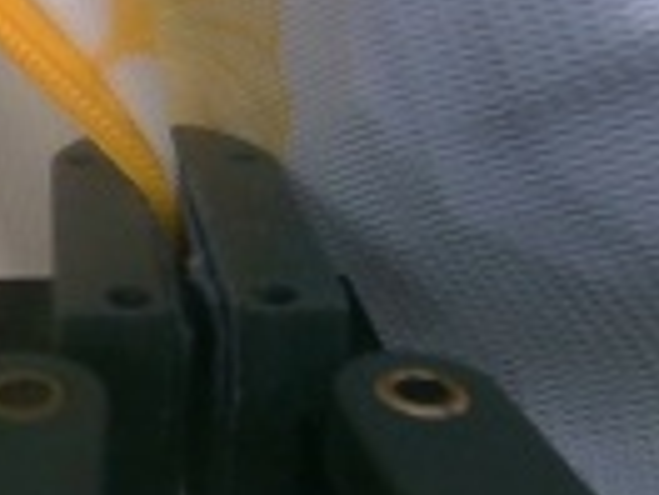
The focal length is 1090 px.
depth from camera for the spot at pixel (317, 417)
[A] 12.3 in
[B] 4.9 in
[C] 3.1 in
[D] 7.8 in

C

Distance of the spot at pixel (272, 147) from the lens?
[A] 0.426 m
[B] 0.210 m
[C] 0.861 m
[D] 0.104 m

D

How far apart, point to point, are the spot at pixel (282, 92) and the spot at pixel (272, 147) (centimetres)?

0.6 cm

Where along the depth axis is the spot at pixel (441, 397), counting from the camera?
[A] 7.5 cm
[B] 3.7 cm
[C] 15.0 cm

A

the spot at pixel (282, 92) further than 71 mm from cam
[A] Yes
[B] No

A

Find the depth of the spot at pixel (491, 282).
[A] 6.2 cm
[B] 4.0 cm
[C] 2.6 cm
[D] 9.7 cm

D

